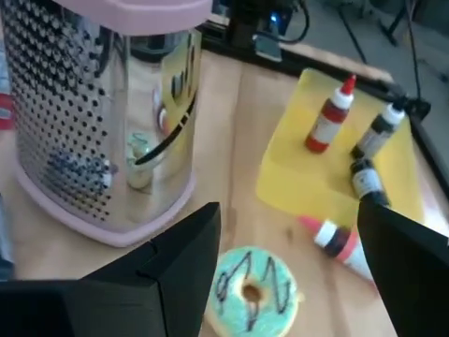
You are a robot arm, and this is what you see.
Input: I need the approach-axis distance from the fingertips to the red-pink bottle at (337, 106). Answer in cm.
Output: Around 30.7 cm.
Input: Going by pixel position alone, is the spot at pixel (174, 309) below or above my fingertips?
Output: Below.
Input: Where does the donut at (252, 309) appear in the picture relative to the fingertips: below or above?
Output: Below.
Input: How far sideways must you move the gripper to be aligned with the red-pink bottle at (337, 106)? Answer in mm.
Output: 80 mm right.
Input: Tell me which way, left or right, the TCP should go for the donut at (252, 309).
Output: Left.
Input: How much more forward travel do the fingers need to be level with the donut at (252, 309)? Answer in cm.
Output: Around 8.8 cm.
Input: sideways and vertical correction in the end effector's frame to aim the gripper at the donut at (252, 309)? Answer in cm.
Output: 2.3 cm left; 13.3 cm down.
